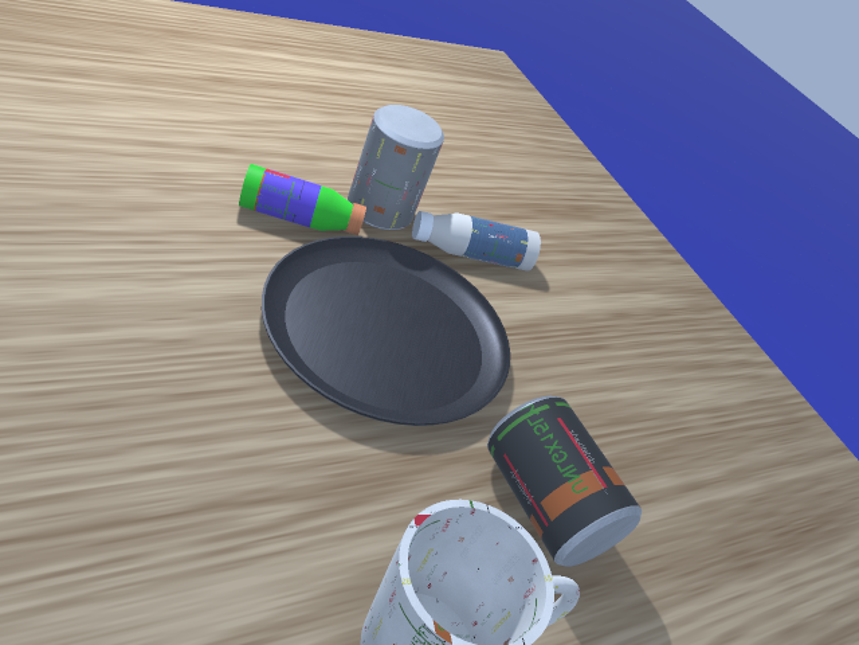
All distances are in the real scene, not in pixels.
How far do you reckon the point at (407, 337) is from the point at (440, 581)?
244 mm

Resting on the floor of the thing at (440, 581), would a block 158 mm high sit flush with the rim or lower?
no

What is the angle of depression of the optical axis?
40°

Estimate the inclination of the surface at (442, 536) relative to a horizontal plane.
87°

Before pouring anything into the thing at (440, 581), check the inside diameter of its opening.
82 mm

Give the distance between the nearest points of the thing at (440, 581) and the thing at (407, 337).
127 mm

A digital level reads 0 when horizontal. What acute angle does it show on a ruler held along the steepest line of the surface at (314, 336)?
0°

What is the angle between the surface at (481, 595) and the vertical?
4°

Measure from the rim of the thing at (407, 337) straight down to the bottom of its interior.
13 mm

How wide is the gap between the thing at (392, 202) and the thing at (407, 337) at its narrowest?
38 mm

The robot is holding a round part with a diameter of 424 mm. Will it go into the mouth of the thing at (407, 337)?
no

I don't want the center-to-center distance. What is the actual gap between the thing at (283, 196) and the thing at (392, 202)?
12 mm

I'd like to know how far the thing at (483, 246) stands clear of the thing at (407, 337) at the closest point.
22 mm

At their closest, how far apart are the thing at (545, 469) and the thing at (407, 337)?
29 mm

